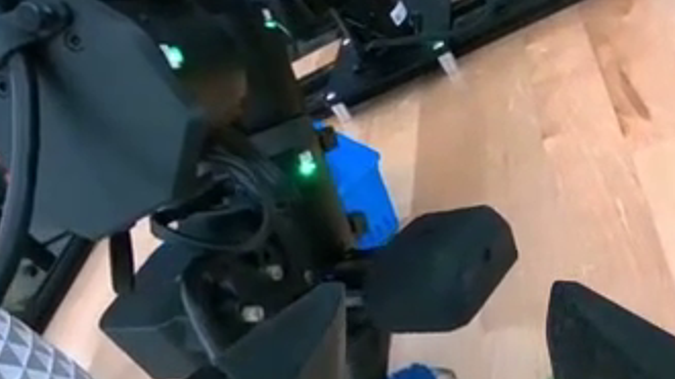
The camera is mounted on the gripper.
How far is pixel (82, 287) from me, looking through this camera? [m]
0.653 meters or so.
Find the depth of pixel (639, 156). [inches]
It's about 14.0 inches away.
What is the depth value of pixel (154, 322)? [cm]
24.5 centimeters or so.
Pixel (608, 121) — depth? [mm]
Looks like 395 millimeters.
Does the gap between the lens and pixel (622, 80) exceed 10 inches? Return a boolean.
true
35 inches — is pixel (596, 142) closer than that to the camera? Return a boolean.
true
